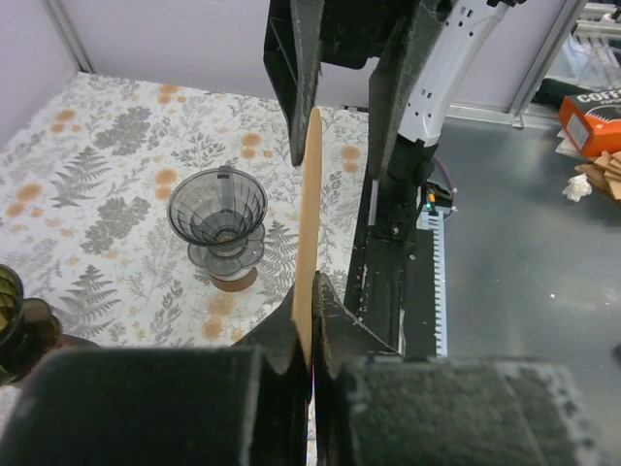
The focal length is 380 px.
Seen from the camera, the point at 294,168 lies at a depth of 728 mm.
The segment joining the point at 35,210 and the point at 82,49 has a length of 466 mm.
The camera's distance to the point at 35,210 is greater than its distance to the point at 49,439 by 625 mm.
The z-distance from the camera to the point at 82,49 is 890 mm.
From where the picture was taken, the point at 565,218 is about 673 mm away.
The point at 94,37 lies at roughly 864 mm from the camera.
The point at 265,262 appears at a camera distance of 608 mm.
